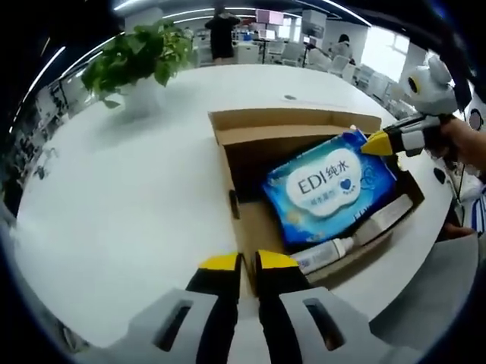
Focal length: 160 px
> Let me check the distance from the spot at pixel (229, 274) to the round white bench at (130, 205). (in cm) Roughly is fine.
Roughly 24 centimeters.
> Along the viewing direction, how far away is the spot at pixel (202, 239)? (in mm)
Roughly 196 millimeters.
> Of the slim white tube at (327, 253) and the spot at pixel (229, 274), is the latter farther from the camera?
No.
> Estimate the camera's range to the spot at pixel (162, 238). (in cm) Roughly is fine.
Roughly 19 centimeters.
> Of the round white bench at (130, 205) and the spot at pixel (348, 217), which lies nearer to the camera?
The spot at pixel (348, 217).
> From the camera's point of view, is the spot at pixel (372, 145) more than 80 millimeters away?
Yes.
